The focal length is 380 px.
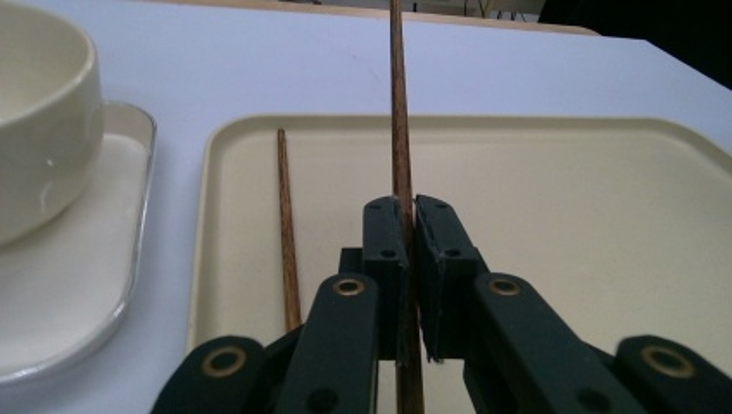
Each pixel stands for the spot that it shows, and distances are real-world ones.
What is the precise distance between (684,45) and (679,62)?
65.0cm

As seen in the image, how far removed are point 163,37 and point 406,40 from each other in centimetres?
22.4

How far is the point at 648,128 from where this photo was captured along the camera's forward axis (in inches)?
12.49

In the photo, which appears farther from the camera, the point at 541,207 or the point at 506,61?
the point at 506,61

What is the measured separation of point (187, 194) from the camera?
19.1cm

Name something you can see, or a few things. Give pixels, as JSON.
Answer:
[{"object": "chopstick", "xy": [397, 102]}]

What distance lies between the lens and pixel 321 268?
6.71 inches

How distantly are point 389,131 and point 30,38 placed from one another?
189mm

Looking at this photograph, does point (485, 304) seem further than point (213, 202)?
No

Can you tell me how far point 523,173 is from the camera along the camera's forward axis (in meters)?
0.249

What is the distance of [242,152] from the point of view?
216 mm

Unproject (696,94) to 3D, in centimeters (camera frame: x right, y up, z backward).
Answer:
(36.3, 12.5, -41.0)

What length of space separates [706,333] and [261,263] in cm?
21.5

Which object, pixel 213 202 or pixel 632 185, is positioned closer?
pixel 213 202

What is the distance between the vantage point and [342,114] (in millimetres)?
244

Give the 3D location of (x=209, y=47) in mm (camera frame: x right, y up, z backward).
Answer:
(-130, 132, -307)

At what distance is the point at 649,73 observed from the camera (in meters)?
0.432

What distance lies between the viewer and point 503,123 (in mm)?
279
